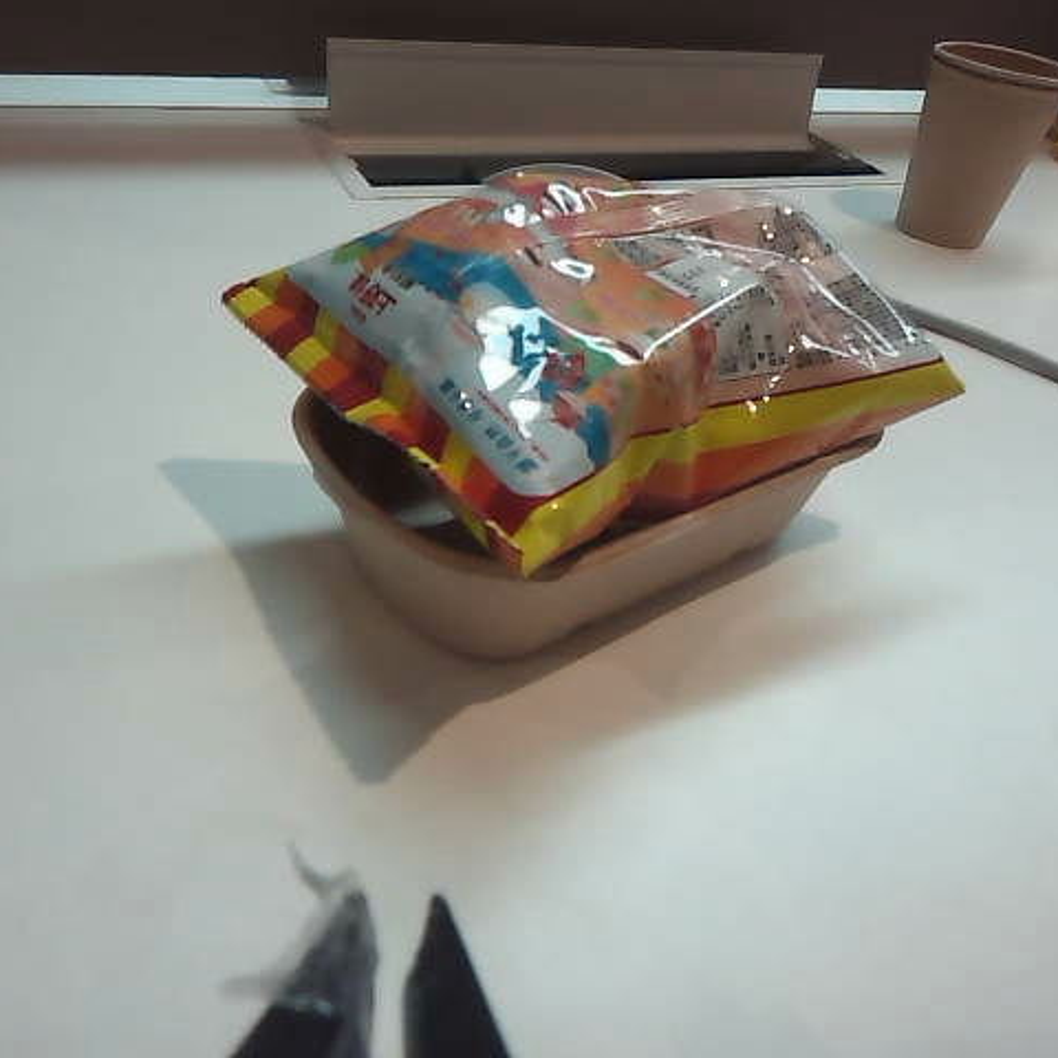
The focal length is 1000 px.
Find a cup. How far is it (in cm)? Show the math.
Pixel: (992, 104)
Endpoints: (965, 248), (1008, 50)
Size in the image = sqrt((1008 - 965)^2 + (248 - 50)^2) = 203 px
Real size ≈ 11.4 cm
Distance = focal length * real size / size in the image = 1000 * 11.4 / 203 = 56.2 cm
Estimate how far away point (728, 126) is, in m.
0.74
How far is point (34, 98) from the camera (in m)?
0.61
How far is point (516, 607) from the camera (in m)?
0.26
